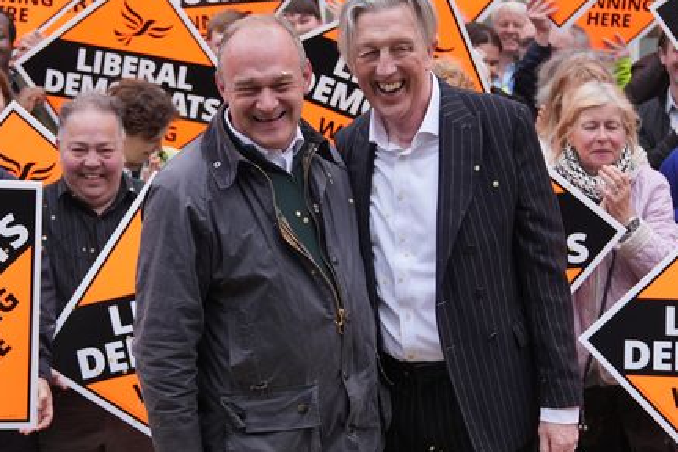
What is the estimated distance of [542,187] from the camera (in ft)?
11.3

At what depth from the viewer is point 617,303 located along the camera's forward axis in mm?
4437

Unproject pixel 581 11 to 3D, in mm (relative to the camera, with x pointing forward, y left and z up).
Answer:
(6640, -1348, 1196)

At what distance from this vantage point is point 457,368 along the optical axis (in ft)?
10.9

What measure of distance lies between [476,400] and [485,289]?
1.03ft

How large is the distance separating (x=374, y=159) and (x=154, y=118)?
179 centimetres

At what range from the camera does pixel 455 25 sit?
5950mm

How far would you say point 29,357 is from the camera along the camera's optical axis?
410 centimetres

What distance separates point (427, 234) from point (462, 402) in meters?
0.48

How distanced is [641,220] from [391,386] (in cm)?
168

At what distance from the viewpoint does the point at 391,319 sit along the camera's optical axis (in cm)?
342

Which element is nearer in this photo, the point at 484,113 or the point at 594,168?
the point at 484,113

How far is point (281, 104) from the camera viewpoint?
315 cm

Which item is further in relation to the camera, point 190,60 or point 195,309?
point 190,60

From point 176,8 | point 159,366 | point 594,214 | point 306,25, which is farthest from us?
point 306,25

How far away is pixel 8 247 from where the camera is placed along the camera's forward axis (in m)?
4.09

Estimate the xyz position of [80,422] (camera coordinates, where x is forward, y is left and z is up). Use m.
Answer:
(4.48, 0.99, -0.76)

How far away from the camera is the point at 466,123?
11.1ft

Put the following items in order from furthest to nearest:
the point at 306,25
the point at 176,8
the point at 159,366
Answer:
the point at 306,25 > the point at 176,8 > the point at 159,366

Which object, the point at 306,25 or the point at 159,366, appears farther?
the point at 306,25

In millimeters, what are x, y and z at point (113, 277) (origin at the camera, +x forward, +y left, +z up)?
(4284, 826, -187)

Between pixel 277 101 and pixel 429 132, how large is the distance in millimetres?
497

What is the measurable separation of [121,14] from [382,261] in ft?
9.39
